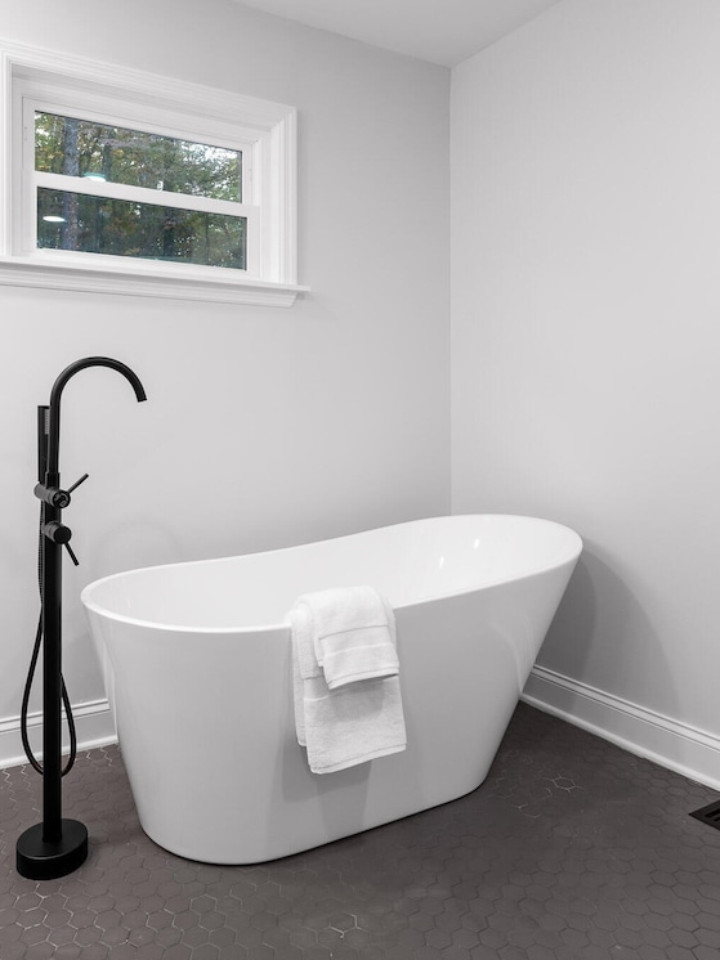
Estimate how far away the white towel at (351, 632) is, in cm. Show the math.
Edges: (293, 629), (395, 629)
Real size ≈ 23.8 cm
Size in pixels = 395 − 293 = 102 px
Focal length ≈ 740 px
Distance from the camera = focal length × real size ÷ size in pixels = 740 × 23.8 ÷ 102 = 172.7 cm
